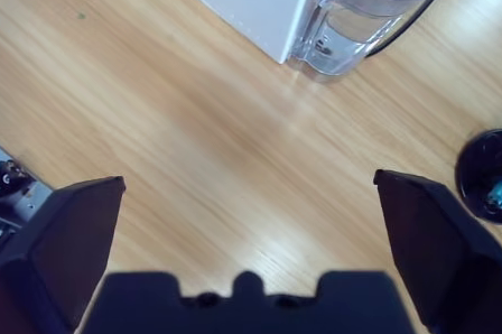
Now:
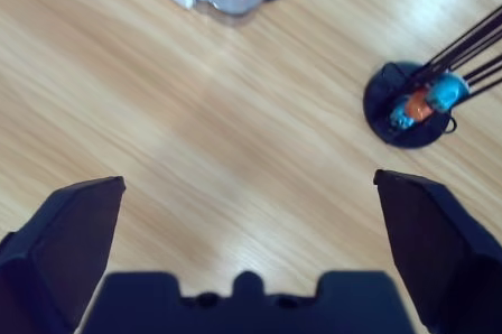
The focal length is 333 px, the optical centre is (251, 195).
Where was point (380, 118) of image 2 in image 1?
[474, 192]
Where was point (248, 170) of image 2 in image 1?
[329, 236]
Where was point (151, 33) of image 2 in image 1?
[241, 87]
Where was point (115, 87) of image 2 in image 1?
[202, 144]
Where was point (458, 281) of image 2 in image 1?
on the gripper
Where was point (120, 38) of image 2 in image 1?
[209, 92]
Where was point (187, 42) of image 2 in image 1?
[276, 98]
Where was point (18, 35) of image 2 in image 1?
[109, 84]
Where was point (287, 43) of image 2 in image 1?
[379, 103]
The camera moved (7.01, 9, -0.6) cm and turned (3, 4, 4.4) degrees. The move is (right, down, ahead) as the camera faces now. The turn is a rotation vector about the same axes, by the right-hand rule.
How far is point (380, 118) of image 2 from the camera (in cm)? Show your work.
Same point in image 1: (474, 192)
Lens distortion: small
Without the rotation = (474, 192) rotated by (-3, -4, -4.4) degrees = (442, 194)
Parallax in y = 194 − 118 = 76 px
Pixels from centre = 194 − 195 = -1 px
Depth = (focal length × move down − pixels from centre × move ahead) ÷ parallax = (333 × 9 − (-1) × (-0.6)) ÷ 76 = (2997 − 0.6) ÷ 76 = 2996.4 ÷ 76 = 39.4 cm
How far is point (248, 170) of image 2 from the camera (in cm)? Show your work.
Same point in image 1: (329, 236)
Lens distortion: small
Without the rotation = (329, 236) rotated by (-3, -4, -4.4) degrees = (309, 248)
Parallax in y = 248 − 170 = 78 px
Pixels from centre = 248 − 195 = 53 px
Depth = (focal length × move down − pixels from centre × move ahead) ÷ parallax = (333 × 9 − 53 × (-0.6)) ÷ 78 = (2997 − (-31.8)) ÷ 78 = 3028.8 ÷ 78 = 38.8 cm
